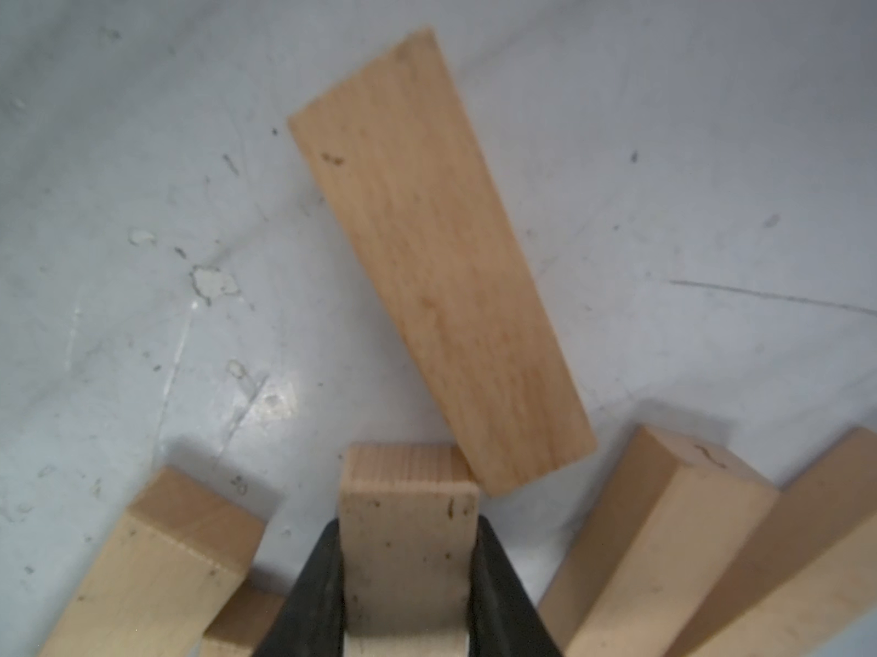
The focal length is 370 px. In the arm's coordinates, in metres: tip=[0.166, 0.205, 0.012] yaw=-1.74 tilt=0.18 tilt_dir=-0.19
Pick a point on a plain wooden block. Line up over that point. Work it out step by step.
Plain wooden block: pixel (164, 576)
Where the gripper would land: (410, 537)
Gap right in the image ≈ -0.053 m
Gap up in the image ≈ 0.004 m
Image right, in the arm's axes = (cos(yaw), sin(yaw)) = (cos(-1.74), sin(-1.74)) = (-0.168, -0.986)
Image up, in the arm's axes = (-sin(yaw), cos(yaw)) = (0.986, -0.168)
Move = gap right × image right + gap up × image up = -0.053 × (-0.168, -0.986) + 0.004 × (0.986, -0.168) = (0.013, 0.052) m
Goal = tip + move = (0.166, 0.205) + (0.013, 0.052) = (0.179, 0.257) m
Distance to move = √(0.013² + 0.052²) = 0.054 m
Lined up already (within 0.02 m)? 0.054 ≥ 0.02, so no
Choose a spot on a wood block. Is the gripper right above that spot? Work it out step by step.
Wood block: pixel (683, 502)
Where the gripper would land: (410, 537)
Gap right in the image ≈ 0.056 m
Gap up in the image ≈ 0.021 m
Image right, in the arm's axes = (cos(yaw), sin(yaw)) = (cos(-1.74), sin(-1.74)) = (-0.168, -0.986)
Image up, in the arm's axes = (-sin(yaw), cos(yaw)) = (0.986, -0.168)
Move = gap right × image right + gap up × image up = 0.056 × (-0.168, -0.986) + 0.021 × (0.986, -0.168) = (0.011, -0.059) m
Goal = tip + move = (0.166, 0.205) + (0.011, -0.059) = (0.177, 0.146) m
Distance to move = √(0.011² + (-0.059)²) = 0.060 m
Lined up (within 0.02 m)? 0.060 ≥ 0.02, so no
